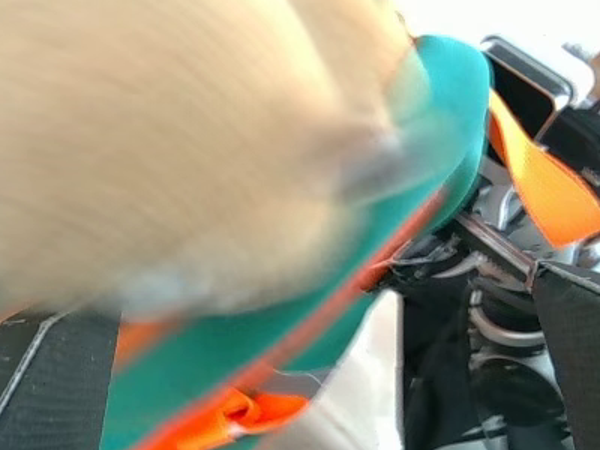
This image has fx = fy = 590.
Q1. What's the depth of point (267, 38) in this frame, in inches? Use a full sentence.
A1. The range from the camera to point (267, 38) is 3.2 inches.

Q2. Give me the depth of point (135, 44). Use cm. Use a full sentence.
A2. The distance from the camera to point (135, 44) is 7.6 centimeters.

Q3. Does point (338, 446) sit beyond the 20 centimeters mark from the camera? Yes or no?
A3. Yes

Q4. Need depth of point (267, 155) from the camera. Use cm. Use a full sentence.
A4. In camera coordinates, point (267, 155) has a depth of 8.4 centimeters.

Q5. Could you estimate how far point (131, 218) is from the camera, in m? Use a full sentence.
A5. Relative to the camera, point (131, 218) sits at a depth of 0.078 meters.

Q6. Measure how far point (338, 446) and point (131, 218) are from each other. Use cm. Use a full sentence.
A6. distance from point (338, 446) to point (131, 218) is roughly 38.7 centimeters

